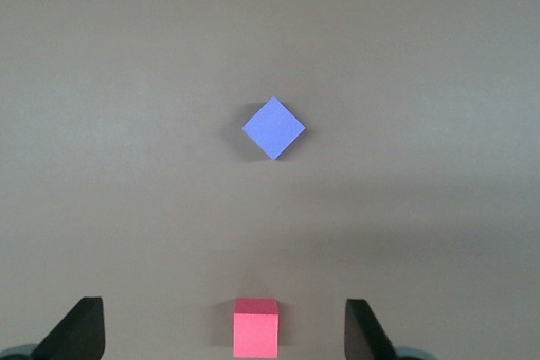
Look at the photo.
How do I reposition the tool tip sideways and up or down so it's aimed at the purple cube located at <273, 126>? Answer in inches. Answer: Right 1.6 in / up 3.3 in.
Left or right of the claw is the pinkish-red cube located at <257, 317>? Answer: Right.
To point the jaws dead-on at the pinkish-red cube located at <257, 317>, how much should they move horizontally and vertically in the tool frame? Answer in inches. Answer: Right 0.8 in / down 6.8 in.
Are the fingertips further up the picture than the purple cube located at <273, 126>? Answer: No.
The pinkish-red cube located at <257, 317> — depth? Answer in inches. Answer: 21.8 in.
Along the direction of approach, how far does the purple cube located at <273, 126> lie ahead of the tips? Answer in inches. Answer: 15.4 in.
